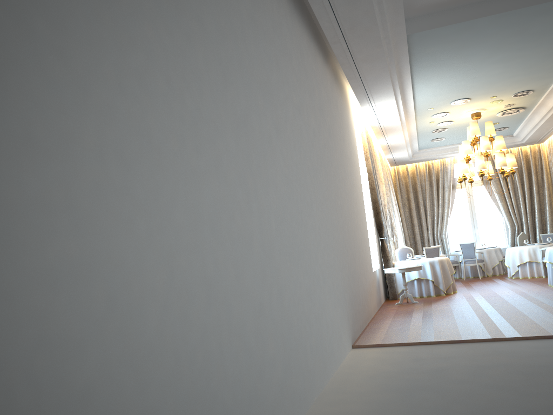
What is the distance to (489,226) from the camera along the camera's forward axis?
73.8ft

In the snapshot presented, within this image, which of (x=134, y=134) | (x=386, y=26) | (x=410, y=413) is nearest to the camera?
(x=134, y=134)

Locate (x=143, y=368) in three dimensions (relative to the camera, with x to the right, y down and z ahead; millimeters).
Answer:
(-523, 634, 1890)

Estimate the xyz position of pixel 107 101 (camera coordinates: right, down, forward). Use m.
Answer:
(-0.67, -0.42, 1.90)

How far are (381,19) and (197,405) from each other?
5.39m

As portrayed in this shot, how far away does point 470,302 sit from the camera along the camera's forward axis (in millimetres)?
9160

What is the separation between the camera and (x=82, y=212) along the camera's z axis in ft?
5.48

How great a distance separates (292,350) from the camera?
12.4 feet

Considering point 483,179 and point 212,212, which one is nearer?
point 212,212

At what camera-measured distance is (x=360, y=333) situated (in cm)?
708

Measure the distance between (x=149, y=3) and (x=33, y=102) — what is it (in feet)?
3.45

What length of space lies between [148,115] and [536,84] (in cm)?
1039

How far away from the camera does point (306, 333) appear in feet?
13.9

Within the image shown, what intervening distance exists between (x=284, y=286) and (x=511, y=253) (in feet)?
37.2

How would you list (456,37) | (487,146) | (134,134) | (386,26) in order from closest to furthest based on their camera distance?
(134,134)
(386,26)
(456,37)
(487,146)

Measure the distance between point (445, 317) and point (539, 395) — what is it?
4.09 metres

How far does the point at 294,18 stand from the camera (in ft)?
18.4

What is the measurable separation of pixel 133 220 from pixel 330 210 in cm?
438

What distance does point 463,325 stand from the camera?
22.6 feet

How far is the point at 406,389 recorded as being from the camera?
4.25 metres

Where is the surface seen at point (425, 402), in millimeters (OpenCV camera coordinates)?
(1198, 1568, 3857)

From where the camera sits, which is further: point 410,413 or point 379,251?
point 379,251

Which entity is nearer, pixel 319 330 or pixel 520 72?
pixel 319 330
